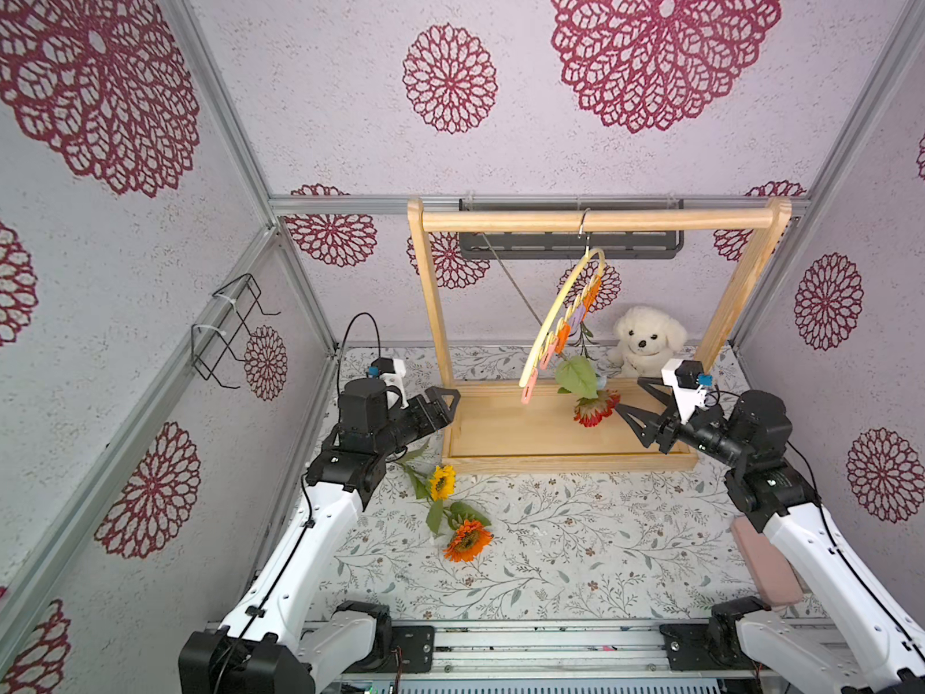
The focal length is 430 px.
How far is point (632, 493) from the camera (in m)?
0.95
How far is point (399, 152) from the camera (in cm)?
87.8
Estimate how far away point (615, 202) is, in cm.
92.8
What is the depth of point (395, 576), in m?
0.84
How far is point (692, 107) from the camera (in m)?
0.82
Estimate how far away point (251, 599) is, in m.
0.42
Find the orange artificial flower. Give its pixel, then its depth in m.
(471, 537), 0.844 m
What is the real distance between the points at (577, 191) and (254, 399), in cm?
84.0
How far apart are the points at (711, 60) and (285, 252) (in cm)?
96.1
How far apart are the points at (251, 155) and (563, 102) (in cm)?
62.6
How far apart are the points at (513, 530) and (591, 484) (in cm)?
20.3
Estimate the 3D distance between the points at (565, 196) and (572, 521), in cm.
70.3
